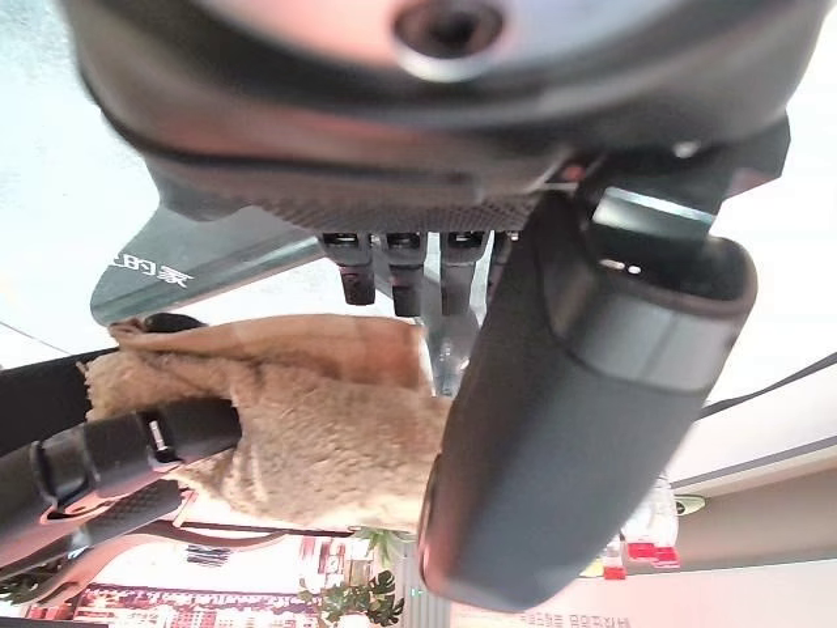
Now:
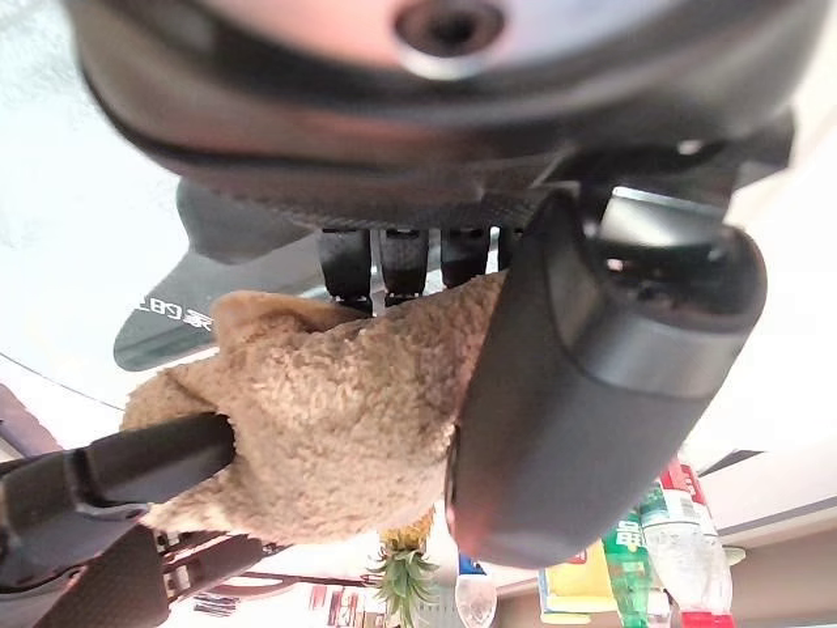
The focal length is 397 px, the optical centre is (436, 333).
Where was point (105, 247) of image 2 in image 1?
[74, 202]
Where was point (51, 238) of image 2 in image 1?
[20, 193]
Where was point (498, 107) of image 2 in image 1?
on the gripper
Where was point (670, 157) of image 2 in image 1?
on the gripper
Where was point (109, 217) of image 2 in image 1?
[76, 171]
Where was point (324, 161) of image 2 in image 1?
on the gripper
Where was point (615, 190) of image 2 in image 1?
moved
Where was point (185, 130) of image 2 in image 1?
on the gripper
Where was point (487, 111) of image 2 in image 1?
on the gripper
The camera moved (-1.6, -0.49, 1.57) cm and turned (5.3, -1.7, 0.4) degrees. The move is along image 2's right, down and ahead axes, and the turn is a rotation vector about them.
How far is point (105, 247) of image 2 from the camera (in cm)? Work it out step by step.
Same point in image 1: (74, 202)
Lens distortion: small
Corrected for the turn = (74, 202) rotated by (-5.3, 1.7, -0.4) degrees = (103, 247)
Disparity in x = 103 − 105 = -2 px, too small to triangulate
Depth ≈ 33.2 cm
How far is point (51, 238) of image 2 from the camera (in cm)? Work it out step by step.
Same point in image 1: (20, 193)
Lens distortion: small
Corrected for the turn = (20, 193) rotated by (-5.3, 1.7, -0.4) degrees = (54, 239)
Disparity in x = 54 − 51 = 3 px, too small to triangulate
Depth ≈ 32.4 cm
